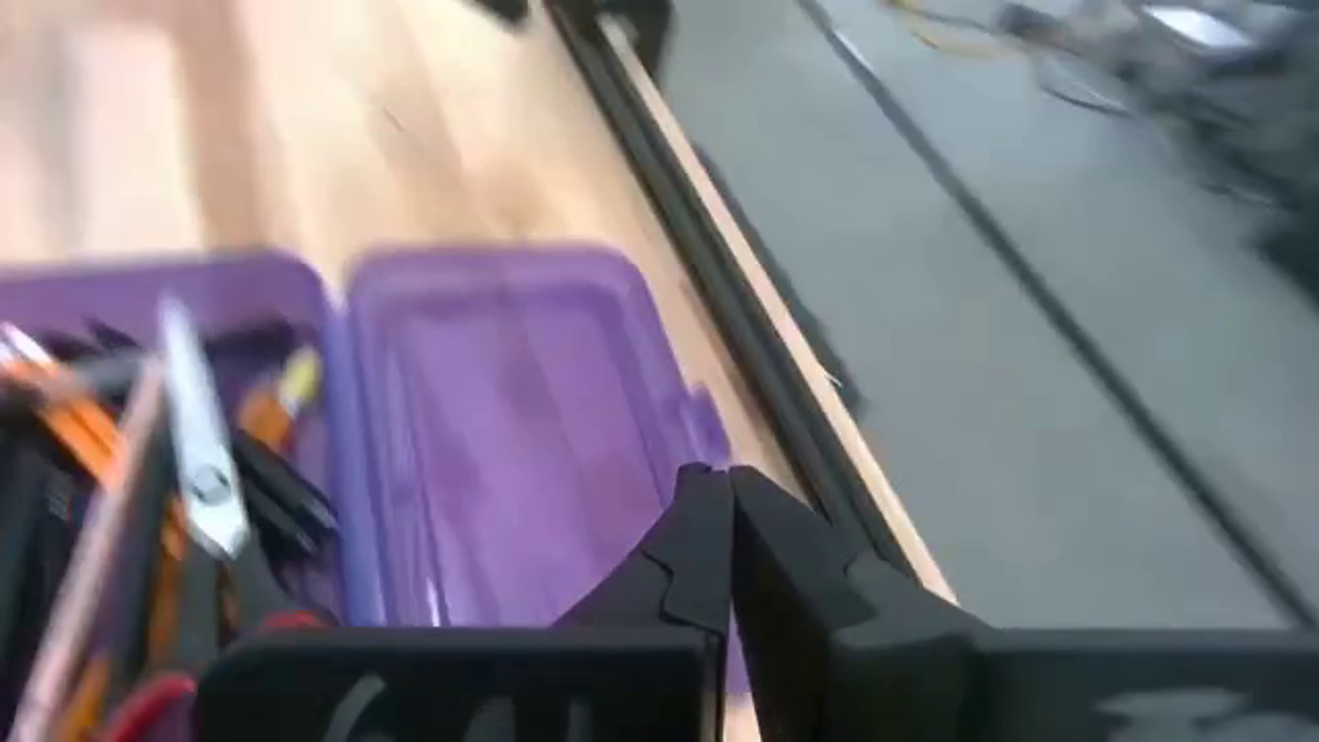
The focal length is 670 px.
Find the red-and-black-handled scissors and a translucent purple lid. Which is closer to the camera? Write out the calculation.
Red-and-black-handled scissors: pixel (221, 553), depth ≈ 22.2 cm
Translucent purple lid: pixel (538, 421), depth ≈ 30.3 cm
Depths: 22.2 < 30.3
Closer to the camera: red-and-black-handled scissors
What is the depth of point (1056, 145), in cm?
210.0
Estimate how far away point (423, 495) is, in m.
0.274
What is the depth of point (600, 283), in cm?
35.0
